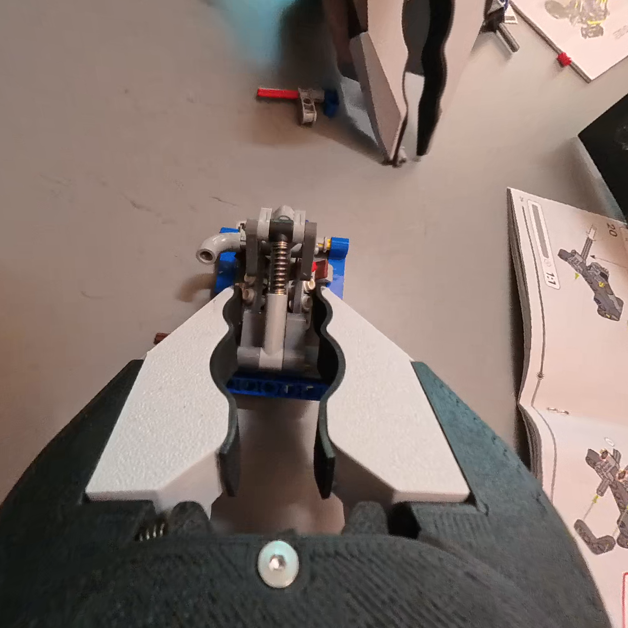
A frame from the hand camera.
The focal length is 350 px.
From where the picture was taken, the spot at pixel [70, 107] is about seventeen centimetres away.
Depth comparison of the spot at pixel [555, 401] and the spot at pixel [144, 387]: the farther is the spot at pixel [555, 401].
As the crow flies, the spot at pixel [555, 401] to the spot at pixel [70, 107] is twenty-nine centimetres.
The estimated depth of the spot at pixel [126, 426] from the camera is seven centimetres.
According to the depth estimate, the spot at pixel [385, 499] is six centimetres from the camera.
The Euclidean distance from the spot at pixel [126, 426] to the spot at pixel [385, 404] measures six centimetres.
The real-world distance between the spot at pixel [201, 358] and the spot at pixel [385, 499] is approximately five centimetres.
